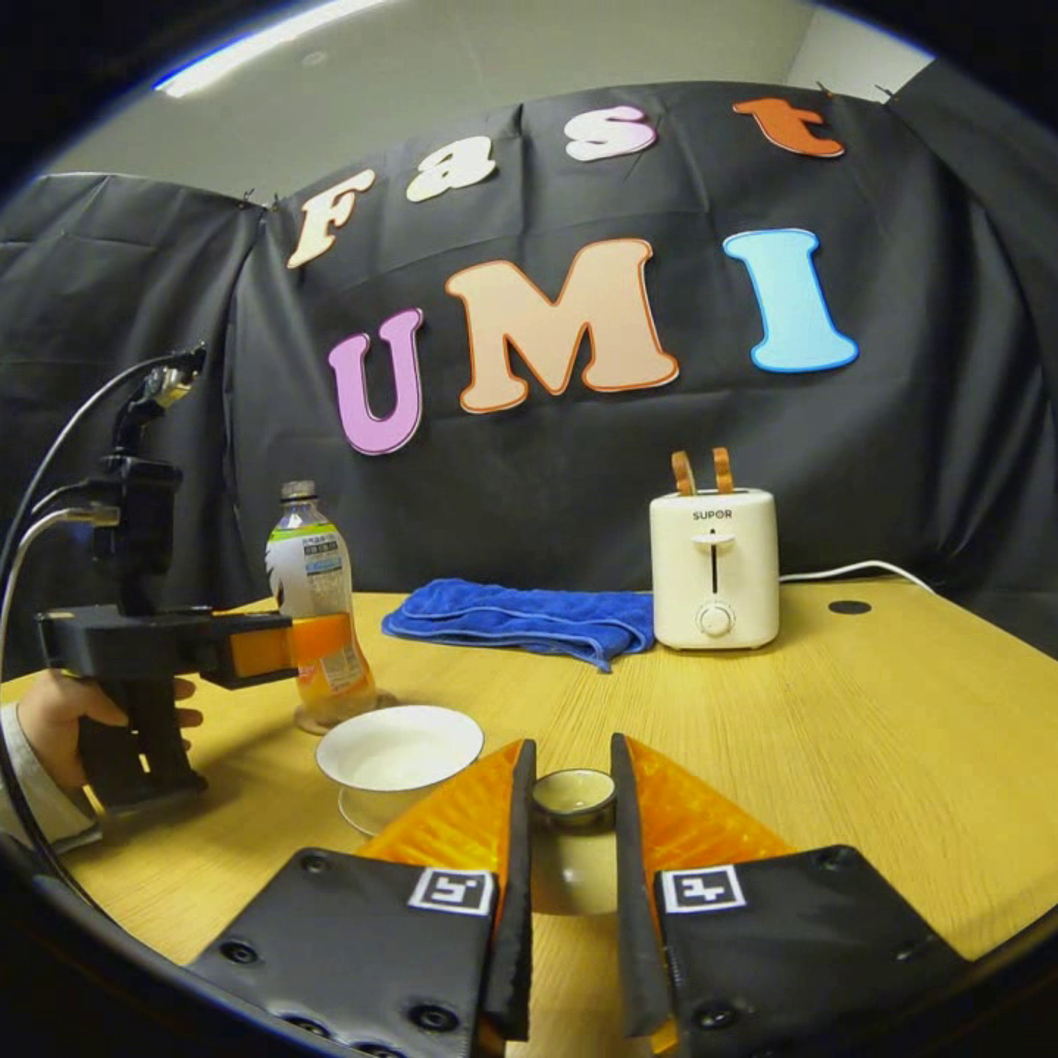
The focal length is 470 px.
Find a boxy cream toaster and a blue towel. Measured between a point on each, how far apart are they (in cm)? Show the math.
Boxy cream toaster: pixel (713, 526), depth ≈ 41.2 cm
Blue towel: pixel (589, 626), depth ≈ 47.7 cm
Difference in the image plane ≈ 15.8 cm
Depth difference = 47.7 − 41.2 = 6.5 cm
Total distance = √(difference in the image plane² + depth difference²) = √(15.8² + 6.5²) = 17.1 cm
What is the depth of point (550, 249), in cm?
73.1
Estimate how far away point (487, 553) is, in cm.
84.5
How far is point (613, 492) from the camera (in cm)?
76.4
